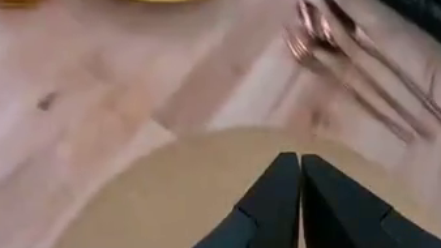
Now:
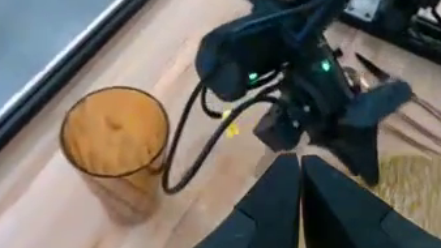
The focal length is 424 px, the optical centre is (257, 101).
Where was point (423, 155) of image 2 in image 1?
[387, 131]
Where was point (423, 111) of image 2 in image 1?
[393, 77]
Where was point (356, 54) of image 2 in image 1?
out of view
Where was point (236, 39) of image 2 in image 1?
out of view
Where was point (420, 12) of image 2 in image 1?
out of view
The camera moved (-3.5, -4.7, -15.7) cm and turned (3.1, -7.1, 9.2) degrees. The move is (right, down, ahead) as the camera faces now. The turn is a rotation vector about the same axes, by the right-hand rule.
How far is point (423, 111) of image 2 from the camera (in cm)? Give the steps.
In image 1: (393, 77)
Lens distortion: small
Corrected for the turn = (393, 77) rotated by (-3.1, 7.1, -9.2) degrees = (449, 73)
Parallax in y = 73 - 111 = -38 px
Pixels from centre = 73 - 101 = -28 px
Depth = (focal length · move down - pixels from centre · move ahead) / parallax = (424 · (-4.7) - (-28) · (-15.7)) / (-38) = (-1992.8 - 439.6) / (-38) = -2432.4 / (-38) = 64.0 cm
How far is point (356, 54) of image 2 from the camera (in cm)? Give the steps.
In image 1: out of view, so can't triangulate
Depth ≈ 67.3 cm
